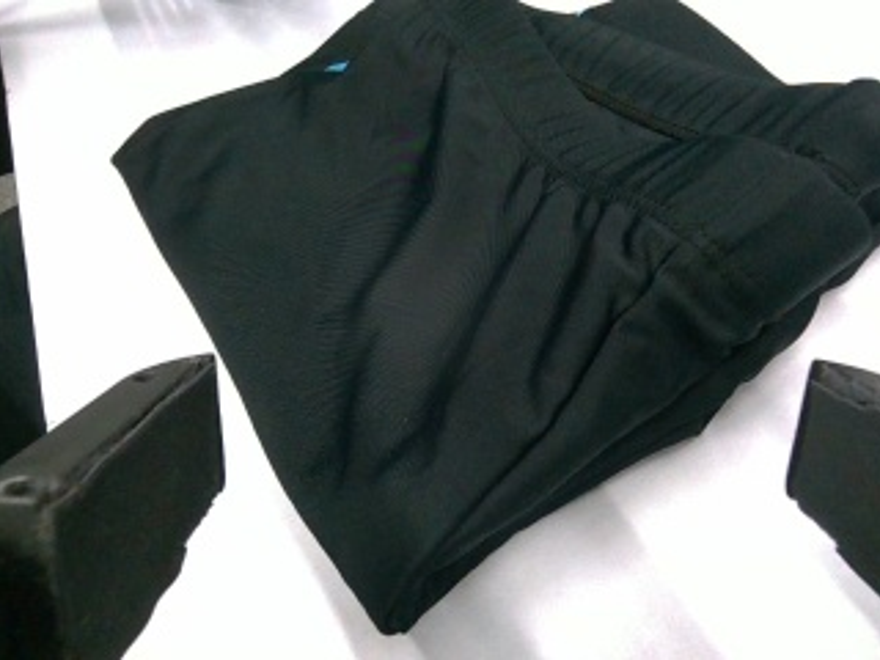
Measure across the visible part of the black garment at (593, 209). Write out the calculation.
Physical span ≈ 15.9 cm
Endpoints: (242, 393), (810, 97)
Apparent span = √((810 − 242)² + (393 − 97)²) = 640 px
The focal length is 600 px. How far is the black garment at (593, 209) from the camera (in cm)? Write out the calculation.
Distance = focal length × physical span / apparent span = 600 × 15.9 / 640 = 14.9 cm
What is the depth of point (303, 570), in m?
0.136
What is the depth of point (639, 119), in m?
0.181
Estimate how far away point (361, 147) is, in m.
0.199
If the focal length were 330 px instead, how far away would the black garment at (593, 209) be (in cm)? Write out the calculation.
Distance = focal length × physical span / apparent span = 330 × 15.9 / 640 = 8.2 cm
